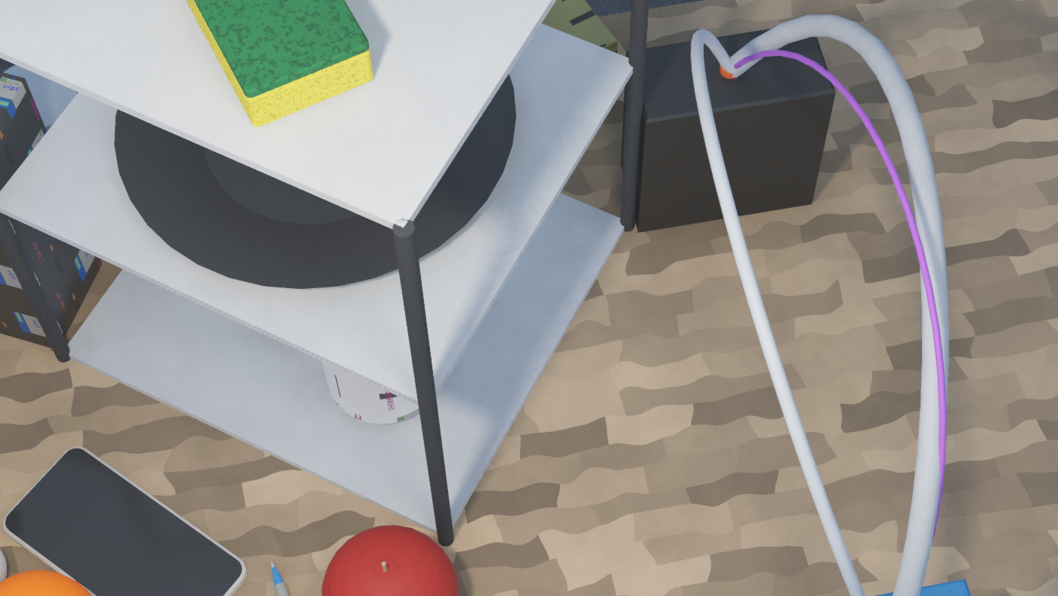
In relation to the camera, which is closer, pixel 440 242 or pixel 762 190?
pixel 440 242

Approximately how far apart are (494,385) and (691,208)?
18.9 centimetres

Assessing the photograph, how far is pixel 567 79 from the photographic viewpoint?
1133 millimetres

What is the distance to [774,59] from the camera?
3.956 feet

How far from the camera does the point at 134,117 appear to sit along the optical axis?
1106mm

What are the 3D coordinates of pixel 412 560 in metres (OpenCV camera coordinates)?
(-0.070, 0.156, 1.096)

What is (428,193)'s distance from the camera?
0.88m

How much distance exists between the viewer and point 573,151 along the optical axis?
1106 mm

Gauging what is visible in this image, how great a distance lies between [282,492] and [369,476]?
5.8 cm

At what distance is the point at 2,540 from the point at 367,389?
0.26 m

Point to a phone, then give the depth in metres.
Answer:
(117, 535), 1.179 metres

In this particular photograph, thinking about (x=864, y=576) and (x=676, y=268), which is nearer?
(x=864, y=576)

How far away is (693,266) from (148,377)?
1.254 ft

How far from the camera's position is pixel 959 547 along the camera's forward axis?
1.18 metres

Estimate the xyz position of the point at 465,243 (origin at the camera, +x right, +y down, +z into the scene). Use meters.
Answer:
(-0.037, -0.032, 1.074)

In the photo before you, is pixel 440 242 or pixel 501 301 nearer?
pixel 440 242

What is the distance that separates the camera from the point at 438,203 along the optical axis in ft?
3.52

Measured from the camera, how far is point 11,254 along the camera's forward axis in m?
1.13
